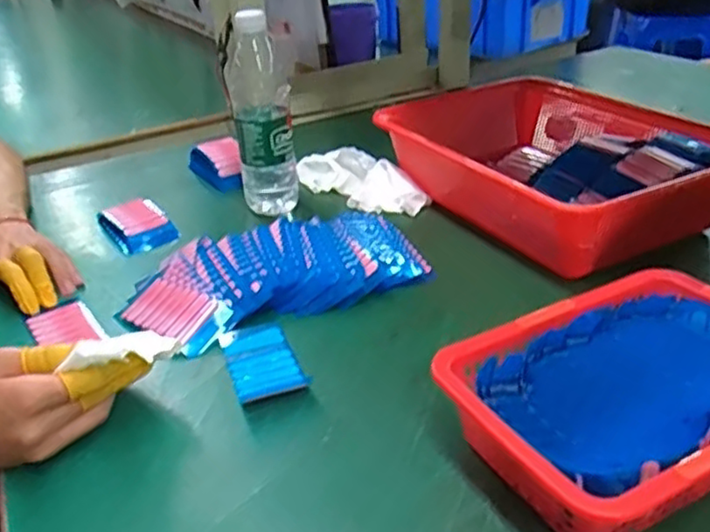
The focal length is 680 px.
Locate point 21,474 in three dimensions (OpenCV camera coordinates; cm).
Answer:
(-23.0, 14.4, 46.4)

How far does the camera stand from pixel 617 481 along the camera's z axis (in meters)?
0.363

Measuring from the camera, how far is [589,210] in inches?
23.13

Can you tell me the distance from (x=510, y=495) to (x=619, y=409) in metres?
0.085

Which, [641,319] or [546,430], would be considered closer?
[546,430]

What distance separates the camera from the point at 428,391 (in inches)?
20.26

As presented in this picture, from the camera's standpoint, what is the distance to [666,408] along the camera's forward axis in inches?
15.94

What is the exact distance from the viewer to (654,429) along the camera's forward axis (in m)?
0.390

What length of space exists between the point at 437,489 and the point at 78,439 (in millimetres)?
253

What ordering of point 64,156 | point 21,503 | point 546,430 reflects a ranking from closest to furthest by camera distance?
point 546,430
point 21,503
point 64,156

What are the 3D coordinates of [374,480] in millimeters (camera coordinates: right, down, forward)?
(12, 137, 439)

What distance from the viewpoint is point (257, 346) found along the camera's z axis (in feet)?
1.885

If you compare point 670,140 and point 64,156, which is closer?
point 670,140

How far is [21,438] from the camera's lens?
435mm

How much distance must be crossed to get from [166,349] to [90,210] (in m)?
0.465

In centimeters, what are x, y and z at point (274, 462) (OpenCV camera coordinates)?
(-5.5, 13.3, 46.0)

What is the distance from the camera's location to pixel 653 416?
40.0 cm

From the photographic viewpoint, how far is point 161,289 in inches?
25.19

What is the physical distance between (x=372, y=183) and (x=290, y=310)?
0.914ft

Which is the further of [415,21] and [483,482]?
[415,21]

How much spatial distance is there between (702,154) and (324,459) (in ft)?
1.562

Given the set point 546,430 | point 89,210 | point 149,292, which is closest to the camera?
point 546,430

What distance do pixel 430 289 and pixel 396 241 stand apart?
73mm
